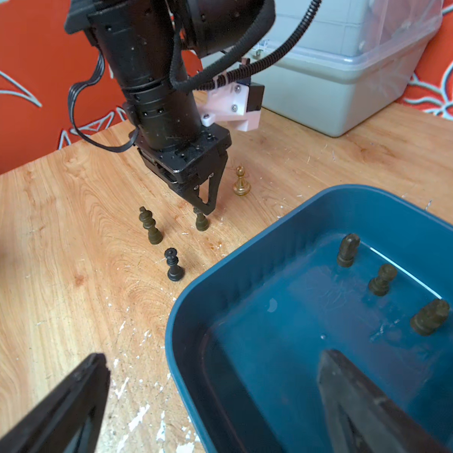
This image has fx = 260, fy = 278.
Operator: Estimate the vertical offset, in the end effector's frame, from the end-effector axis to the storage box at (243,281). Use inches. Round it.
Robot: down 3 in
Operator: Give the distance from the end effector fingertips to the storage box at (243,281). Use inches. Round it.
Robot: 6 in
